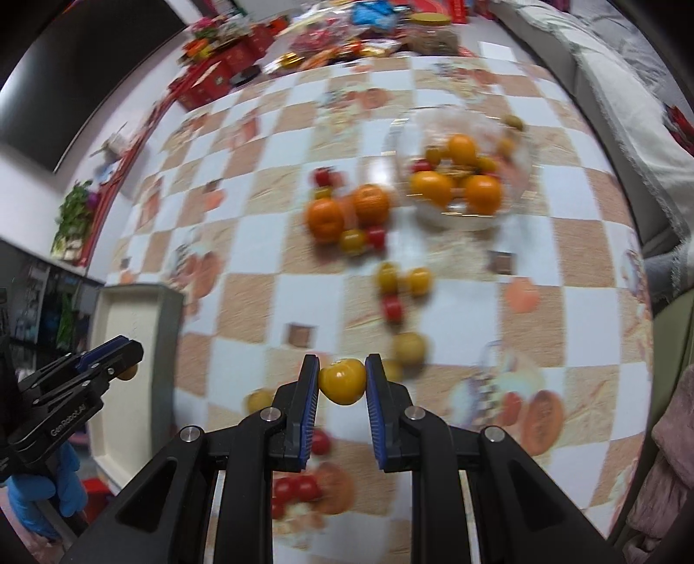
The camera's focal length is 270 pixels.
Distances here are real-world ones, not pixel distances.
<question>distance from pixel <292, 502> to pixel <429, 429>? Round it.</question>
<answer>19 cm.</answer>
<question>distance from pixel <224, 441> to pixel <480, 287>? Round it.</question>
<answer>19 cm.</answer>
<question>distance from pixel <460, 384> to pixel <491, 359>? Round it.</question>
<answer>3 cm.</answer>
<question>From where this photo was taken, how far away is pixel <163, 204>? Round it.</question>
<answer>34 cm.</answer>
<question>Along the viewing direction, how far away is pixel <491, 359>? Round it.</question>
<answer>17 cm.</answer>
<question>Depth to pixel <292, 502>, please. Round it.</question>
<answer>18 cm.</answer>
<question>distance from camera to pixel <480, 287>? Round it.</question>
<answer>19 cm.</answer>
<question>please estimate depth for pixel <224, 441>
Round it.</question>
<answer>6 cm.</answer>
